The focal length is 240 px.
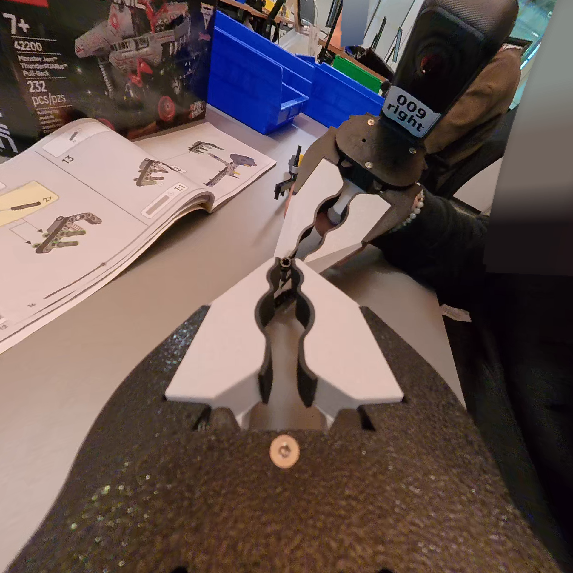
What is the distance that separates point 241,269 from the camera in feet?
0.73

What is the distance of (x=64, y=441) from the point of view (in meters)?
0.12

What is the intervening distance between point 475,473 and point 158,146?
375mm

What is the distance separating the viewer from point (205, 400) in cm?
6.3

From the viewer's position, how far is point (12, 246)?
0.519ft

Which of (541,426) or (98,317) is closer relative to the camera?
(98,317)

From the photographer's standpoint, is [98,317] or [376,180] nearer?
[98,317]

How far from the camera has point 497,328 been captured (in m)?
0.29

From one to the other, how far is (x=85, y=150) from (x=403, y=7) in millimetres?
6282

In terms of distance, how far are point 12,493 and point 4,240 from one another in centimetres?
15.0

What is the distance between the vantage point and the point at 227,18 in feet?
1.64

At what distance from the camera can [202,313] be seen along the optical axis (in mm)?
93

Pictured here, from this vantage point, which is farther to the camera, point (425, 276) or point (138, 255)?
point (425, 276)

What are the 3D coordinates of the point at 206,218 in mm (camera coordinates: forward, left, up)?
(249, 83, 70)

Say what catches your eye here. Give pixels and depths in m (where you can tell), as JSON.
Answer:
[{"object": "small black lego pin", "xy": [284, 272]}, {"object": "lego box", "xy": [108, 62], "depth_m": 0.220}, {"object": "open instruction booklet", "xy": [93, 201], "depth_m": 0.190}]

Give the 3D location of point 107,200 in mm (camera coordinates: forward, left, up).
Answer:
(193, 144, 69)

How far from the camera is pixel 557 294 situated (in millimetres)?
246

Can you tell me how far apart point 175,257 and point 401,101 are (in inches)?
8.22
